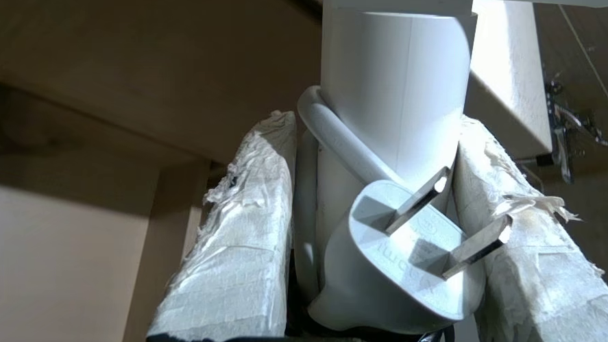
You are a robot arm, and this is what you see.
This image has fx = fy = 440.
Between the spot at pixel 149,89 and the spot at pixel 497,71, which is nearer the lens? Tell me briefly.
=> Should be the spot at pixel 497,71.
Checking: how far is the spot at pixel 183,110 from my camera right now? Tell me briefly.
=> Somewhere near 455 mm.
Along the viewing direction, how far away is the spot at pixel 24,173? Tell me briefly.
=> 607 mm, roughly.
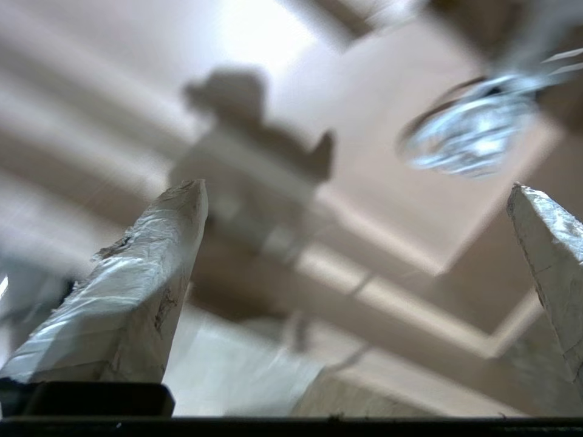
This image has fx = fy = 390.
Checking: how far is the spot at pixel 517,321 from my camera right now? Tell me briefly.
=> Somewhere near 333 mm.
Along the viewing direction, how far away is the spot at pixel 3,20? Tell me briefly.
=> 320 mm, roughly.
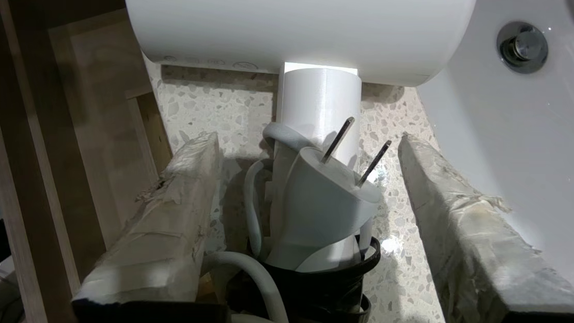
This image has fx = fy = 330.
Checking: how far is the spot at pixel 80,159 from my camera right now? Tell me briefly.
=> Somewhere near 688 mm.
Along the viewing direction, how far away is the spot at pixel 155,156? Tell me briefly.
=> 706 mm, roughly.
